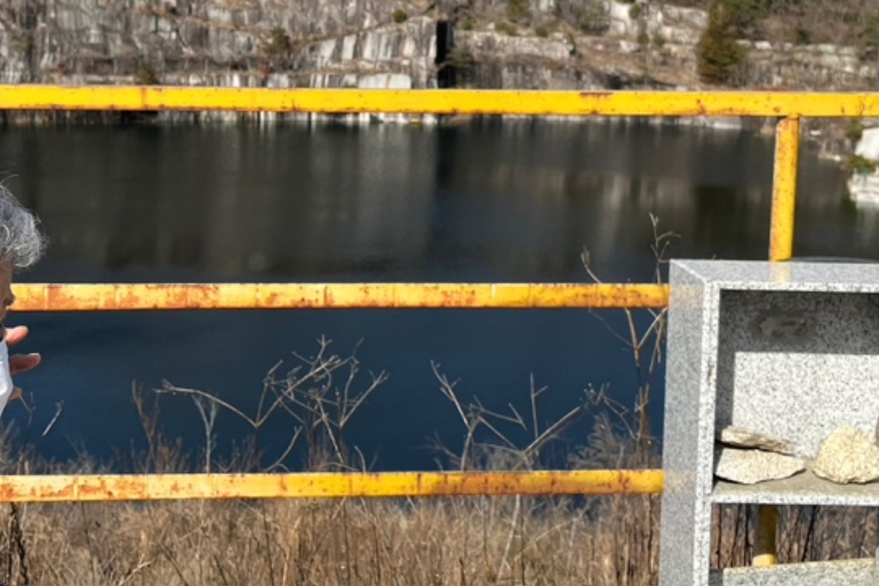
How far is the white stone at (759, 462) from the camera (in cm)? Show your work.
Opposite edges: (716, 460), (805, 468)
Physical size ~ 14.7 cm
Apparent size = sqrt((805 - 716)**2 + (468 - 460)**2) = 89 px
Focal length ~ 1270 px
Distance = focal length * physical size / apparent size = 1270 * 14.7 / 89 = 209.8 cm
